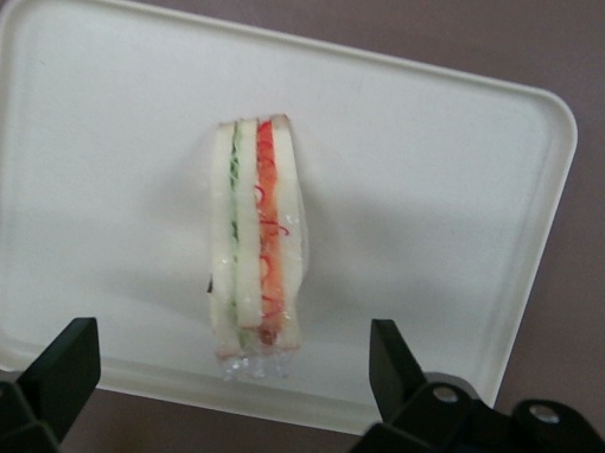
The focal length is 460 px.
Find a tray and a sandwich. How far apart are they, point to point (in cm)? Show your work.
Tray: pixel (80, 147), depth ≈ 30.6 cm
Sandwich: pixel (259, 243), depth ≈ 25.4 cm
Offset across the image ≈ 13.4 cm
Depth offset = 30.6 - 25.4 = 5.2 cm
Distance = sqrt(offset across the image^2 + depth offset^2) = sqrt(13.4^2 + 5.2^2) = 14.4 cm
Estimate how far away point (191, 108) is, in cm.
30.3
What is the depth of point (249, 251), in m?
0.25
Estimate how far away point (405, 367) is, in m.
0.12
